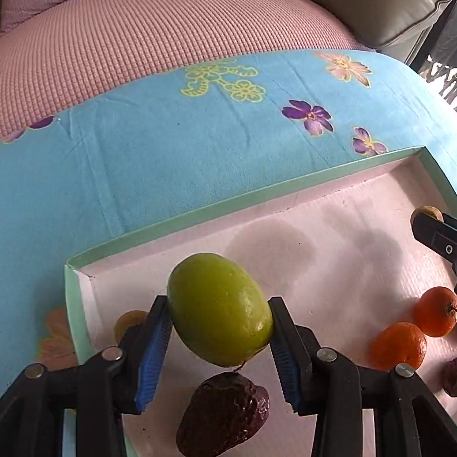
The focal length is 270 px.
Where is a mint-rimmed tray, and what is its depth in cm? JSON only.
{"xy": [256, 196], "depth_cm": 15.5}
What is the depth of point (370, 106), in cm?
23.9
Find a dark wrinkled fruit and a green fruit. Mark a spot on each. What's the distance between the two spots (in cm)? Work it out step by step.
Dark wrinkled fruit: at (222, 417), depth ~ 10.0 cm
Green fruit: at (220, 309), depth ~ 9.4 cm
Offset across the image ~ 5.5 cm
Depth offset = 10.0 - 9.4 = 0.6 cm
Distance = sqrt(offset across the image**2 + depth offset**2) = sqrt(5.5**2 + 0.6**2) = 5.5 cm
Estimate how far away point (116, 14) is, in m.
0.28
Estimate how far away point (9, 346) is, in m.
0.13
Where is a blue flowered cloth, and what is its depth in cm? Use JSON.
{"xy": [79, 186], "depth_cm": 17.8}
